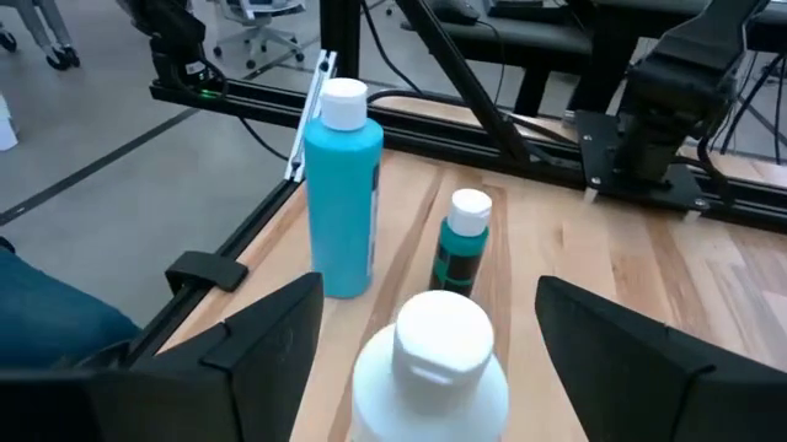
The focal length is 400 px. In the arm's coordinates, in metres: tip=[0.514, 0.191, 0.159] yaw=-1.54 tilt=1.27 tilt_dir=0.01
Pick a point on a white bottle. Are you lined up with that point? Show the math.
White bottle: at (438, 332)
Where the gripper would land if lowered straight down: (429, 304)
Gap right in the image ≈ 0.002 m
Gap up in the image ≈ -0.009 m
Image right, in the arm's axes = (cos(yaw), sin(yaw)) = (cos(-1.54), sin(-1.54)) = (0.031, -1.000)
Image up, in the arm's axes = (-sin(yaw), cos(yaw)) = (1.000, 0.031)
Move = gap right * image right + gap up * image up = 0.002 * (0.031, -1.000) + (-0.009) * (1.000, 0.031) = (-0.009, -0.002) m
Goal = tip + move = (0.514, 0.191) + (-0.009, -0.002) = (0.505, 0.189) m
Length of the move = sqrt((-0.009)^2 + (-0.002)^2) = 0.009 m
Lined up (within 0.02 m)? 0.009 < 0.02, so yes
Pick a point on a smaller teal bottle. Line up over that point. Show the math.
Smaller teal bottle: at (465, 222)
Where the gripper would land if lowered straight down: (429, 304)
Gap right in the image ≈ 0.041 m
Gap up in the image ≈ 0.135 m
Image right, in the arm's axes = (cos(yaw), sin(yaw)) = (cos(-1.54), sin(-1.54)) = (0.031, -1.000)
Image up, in the arm's axes = (-sin(yaw), cos(yaw)) = (1.000, 0.031)
Move = gap right * image right + gap up * image up = 0.041 * (0.031, -1.000) + 0.135 * (1.000, 0.031) = (0.136, -0.037) m
Goal = tip + move = (0.514, 0.191) + (0.136, -0.037) = (0.650, 0.154) m
Length of the move = sqrt(0.136^2 + (-0.037)^2) = 0.141 m
Lined up already (within 0.02 m)? 0.141 >= 0.02, so no
